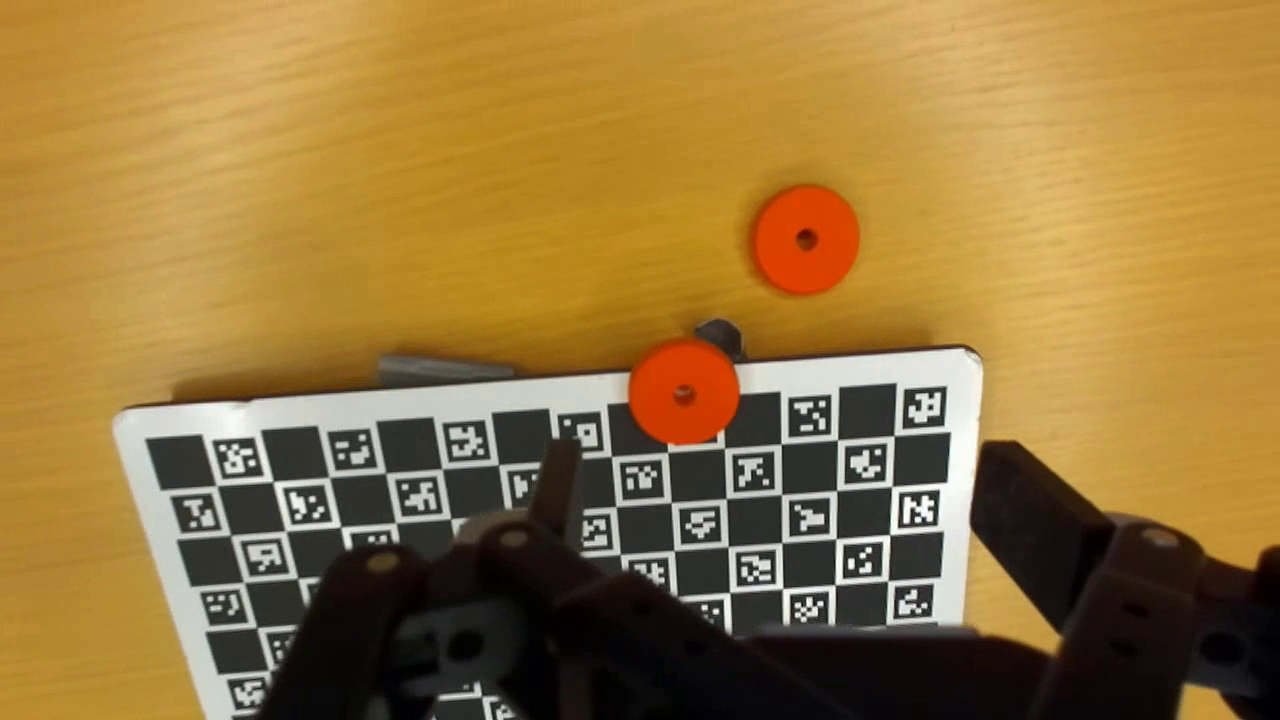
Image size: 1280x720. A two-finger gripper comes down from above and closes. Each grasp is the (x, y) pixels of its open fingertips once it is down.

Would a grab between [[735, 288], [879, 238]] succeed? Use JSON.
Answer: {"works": true}

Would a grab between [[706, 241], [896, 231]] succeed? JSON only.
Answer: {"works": true}

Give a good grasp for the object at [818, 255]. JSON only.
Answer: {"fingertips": [[709, 271], [892, 210]]}

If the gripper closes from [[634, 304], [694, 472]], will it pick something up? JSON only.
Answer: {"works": true}

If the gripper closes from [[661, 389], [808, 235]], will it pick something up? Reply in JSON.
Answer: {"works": false, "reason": "finger_hits_object"}

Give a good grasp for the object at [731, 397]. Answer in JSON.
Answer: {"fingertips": [[598, 402], [764, 368]]}

